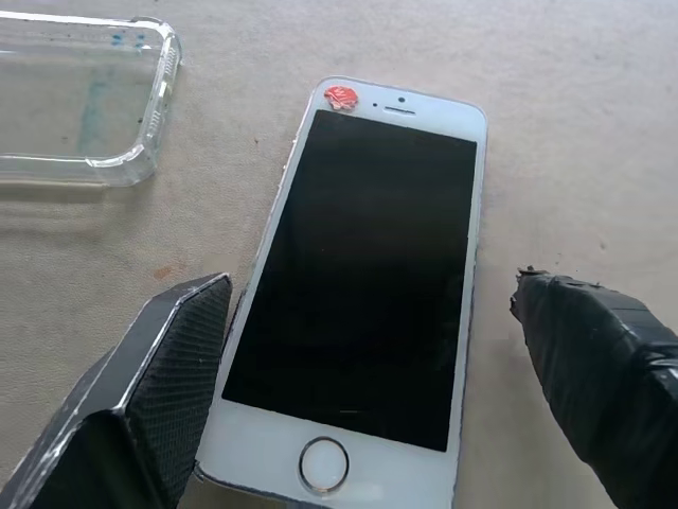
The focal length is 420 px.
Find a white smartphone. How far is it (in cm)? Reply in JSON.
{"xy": [335, 413], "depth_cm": 9.2}
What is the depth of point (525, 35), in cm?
16.7
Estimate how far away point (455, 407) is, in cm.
9.4
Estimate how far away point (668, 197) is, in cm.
13.4
